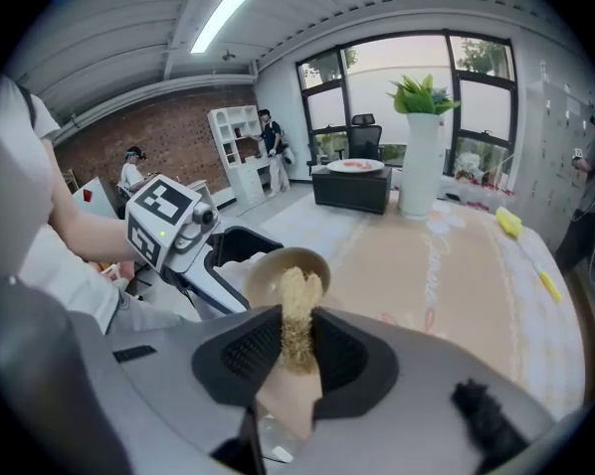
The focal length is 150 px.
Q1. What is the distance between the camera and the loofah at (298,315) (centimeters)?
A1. 9.8 cm.

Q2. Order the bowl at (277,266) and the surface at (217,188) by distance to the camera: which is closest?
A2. The bowl at (277,266) is closer.

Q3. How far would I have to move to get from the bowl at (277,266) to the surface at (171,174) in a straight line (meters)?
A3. That's roughly 2.908 m.

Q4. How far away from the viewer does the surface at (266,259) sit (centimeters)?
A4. It's roughly 22.1 cm from the lens.

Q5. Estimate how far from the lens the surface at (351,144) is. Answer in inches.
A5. Looks like 77.9 in.

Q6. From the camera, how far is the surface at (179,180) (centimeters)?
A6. That's 208.6 cm.

